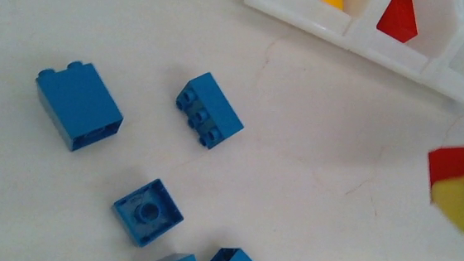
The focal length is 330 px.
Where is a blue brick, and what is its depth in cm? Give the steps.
Pixel: (78, 103)
Edges: (60, 71), (99, 139)
Span in the image = √((99 − 60)² + (139 − 71)²) = 78 px
Real span ≈ 4.7 cm
Distance = focal length × real span / span in the image = 330 × 4.7 / 78 = 19.9 cm
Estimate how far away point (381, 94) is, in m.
0.385
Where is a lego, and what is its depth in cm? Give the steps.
Pixel: (148, 211)
Edges: (125, 227), (171, 198)
Span in the image = √((171 − 125)² + (227 − 198)²) = 54 px
Real span ≈ 3.2 cm
Distance = focal length × real span / span in the image = 330 × 3.2 / 54 = 19.6 cm
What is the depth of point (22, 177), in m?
0.190
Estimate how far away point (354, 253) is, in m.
0.311
